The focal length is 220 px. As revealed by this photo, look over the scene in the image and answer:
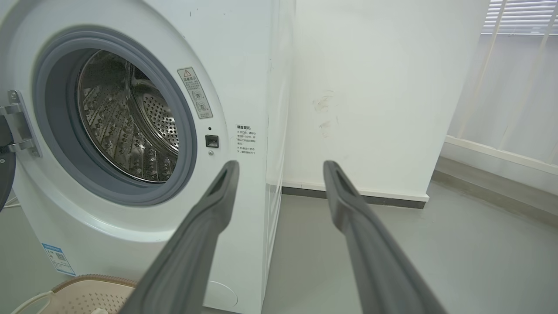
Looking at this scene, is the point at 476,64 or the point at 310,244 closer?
the point at 310,244

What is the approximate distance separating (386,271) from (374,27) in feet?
3.054

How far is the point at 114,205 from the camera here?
0.472 m

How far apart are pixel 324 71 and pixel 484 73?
42.59 inches

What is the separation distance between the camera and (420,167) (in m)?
0.955

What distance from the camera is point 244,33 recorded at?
0.286 meters

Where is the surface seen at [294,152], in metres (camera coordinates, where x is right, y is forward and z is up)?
(0.075, 1.010, 0.011)

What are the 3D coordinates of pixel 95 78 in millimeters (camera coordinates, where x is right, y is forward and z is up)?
(-505, 579, 212)

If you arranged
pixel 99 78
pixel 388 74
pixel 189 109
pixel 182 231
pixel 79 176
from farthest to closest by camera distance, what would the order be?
pixel 388 74, pixel 99 78, pixel 79 176, pixel 189 109, pixel 182 231

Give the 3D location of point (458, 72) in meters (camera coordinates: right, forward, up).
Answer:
(0.690, 0.796, 0.315)

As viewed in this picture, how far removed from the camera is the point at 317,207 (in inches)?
39.99

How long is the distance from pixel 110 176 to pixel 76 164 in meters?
0.070

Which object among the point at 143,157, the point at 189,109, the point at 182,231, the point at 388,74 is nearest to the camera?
the point at 182,231

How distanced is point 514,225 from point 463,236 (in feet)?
1.100

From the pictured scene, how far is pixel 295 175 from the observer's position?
3.461 feet

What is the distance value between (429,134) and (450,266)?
51.1 cm

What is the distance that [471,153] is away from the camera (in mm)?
1388

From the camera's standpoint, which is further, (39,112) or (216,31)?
(39,112)

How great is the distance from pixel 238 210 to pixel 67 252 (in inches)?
20.35

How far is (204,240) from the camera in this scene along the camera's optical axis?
71mm

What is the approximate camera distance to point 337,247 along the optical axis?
79.5 centimetres

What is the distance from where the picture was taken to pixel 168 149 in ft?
2.653

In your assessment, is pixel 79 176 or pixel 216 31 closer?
pixel 216 31
